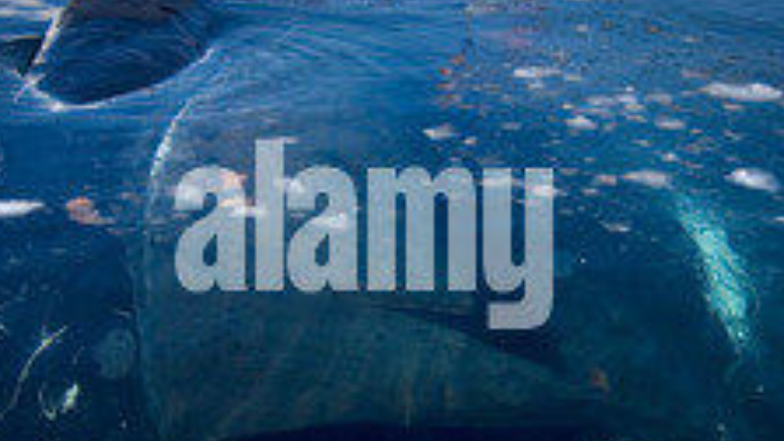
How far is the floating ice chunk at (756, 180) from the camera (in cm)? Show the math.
Endpoints: (728, 176), (778, 184)
True span ≈ 25.6 cm
Apparent span = √((778 − 728)² + (184 − 176)²) = 51 px
Focal length ≈ 850 px
Depth = focal length × true span ÷ apparent span = 850 × 25.6 ÷ 51 = 426.7 cm
